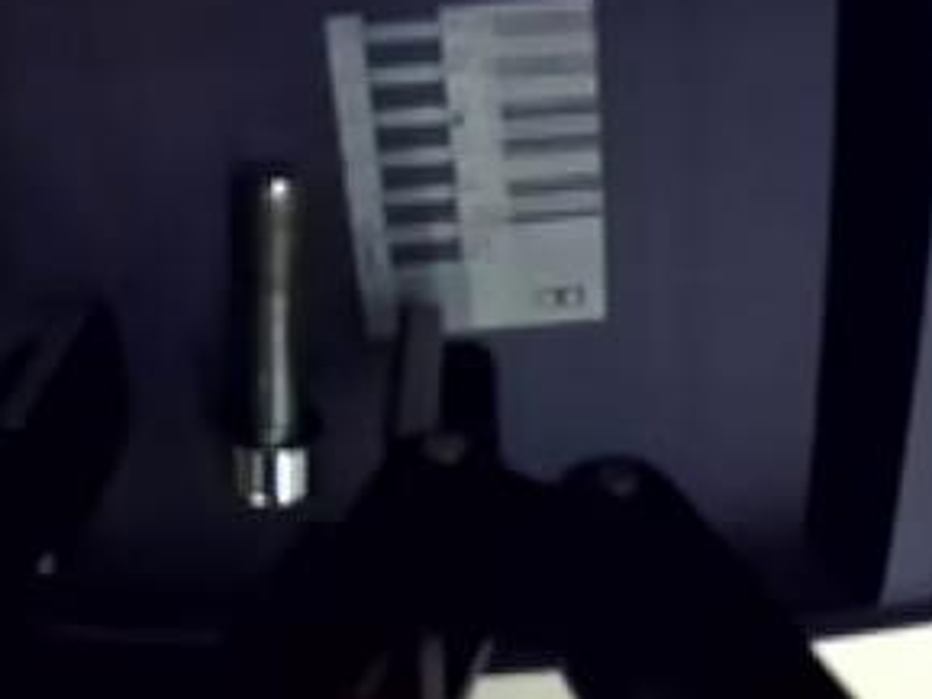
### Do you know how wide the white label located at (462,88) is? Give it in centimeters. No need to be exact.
4 cm

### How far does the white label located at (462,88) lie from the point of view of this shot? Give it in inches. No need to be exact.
7 in

